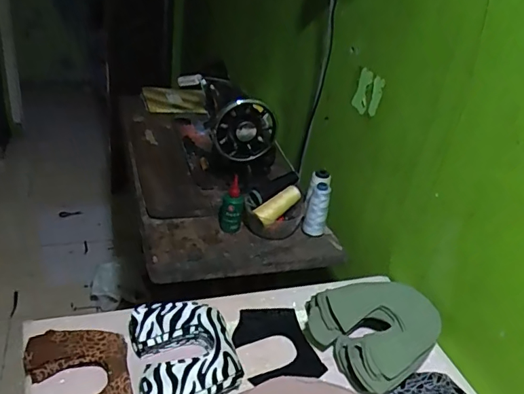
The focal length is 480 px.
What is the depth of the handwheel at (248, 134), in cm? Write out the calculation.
Endpoints: (211, 130), (276, 130)
Physical span ≈ 13.6 cm
Span in pixels = 276 - 211 = 65 px
Depth = focal length × physical span / span in pixels = 480 × 13.6 / 65 = 100.4 cm
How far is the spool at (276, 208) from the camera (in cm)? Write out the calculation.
Endpoints: (258, 219), (300, 191)
Physical span ≈ 10.2 cm
Span in pixels = √((300 - 258)² + (219 - 191)²) = 50 px
Depth = focal length × physical span / span in pixels = 480 × 10.2 / 50 = 97.9 cm
